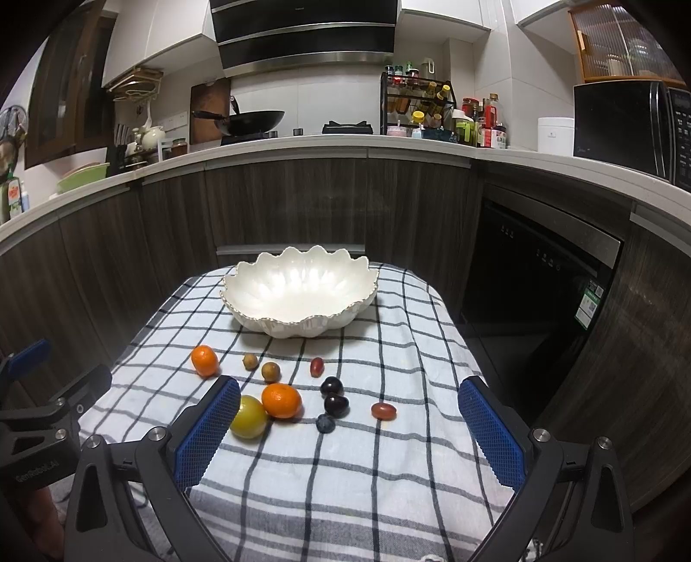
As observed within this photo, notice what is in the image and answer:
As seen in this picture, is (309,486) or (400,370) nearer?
(309,486)

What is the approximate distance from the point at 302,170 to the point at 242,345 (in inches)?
25.04

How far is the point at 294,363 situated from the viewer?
36.9 cm

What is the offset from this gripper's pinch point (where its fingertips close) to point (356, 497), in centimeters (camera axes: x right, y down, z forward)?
(0.6, 14.8, 6.8)

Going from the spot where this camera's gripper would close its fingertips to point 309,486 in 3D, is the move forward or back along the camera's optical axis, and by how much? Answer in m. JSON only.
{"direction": "forward", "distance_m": 0.079}

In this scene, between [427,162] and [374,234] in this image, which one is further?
[374,234]

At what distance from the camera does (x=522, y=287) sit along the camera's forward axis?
57.8 cm

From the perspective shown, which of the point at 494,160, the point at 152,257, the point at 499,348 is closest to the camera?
the point at 494,160

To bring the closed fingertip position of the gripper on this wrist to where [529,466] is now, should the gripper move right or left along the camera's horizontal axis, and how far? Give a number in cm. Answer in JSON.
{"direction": "right", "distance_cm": 5.1}

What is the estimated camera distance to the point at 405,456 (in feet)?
0.77

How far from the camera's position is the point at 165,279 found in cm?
101.6

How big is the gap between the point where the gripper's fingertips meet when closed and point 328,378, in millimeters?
199

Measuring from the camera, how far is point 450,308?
1.02 m

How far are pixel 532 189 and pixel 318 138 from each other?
631mm

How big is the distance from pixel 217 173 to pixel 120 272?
0.56 meters

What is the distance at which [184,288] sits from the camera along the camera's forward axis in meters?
0.54

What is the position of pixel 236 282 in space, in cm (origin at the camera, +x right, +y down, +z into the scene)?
(-21.4, -3.2, 47.7)

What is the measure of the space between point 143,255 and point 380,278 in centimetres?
103.2

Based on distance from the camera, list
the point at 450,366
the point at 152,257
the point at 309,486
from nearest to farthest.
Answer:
the point at 309,486 → the point at 450,366 → the point at 152,257

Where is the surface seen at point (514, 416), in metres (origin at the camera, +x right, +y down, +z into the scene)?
(0.057, 0.040, 0.072)

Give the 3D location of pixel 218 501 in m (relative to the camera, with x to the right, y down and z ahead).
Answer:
(-0.125, 0.195, 0.177)

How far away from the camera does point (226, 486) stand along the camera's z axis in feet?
0.64

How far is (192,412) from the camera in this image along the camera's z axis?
2.91 inches

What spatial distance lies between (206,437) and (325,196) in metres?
0.86

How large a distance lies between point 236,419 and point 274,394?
0.05 metres

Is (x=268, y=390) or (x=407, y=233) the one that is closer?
(x=268, y=390)

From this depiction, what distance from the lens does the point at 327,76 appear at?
1.01 m
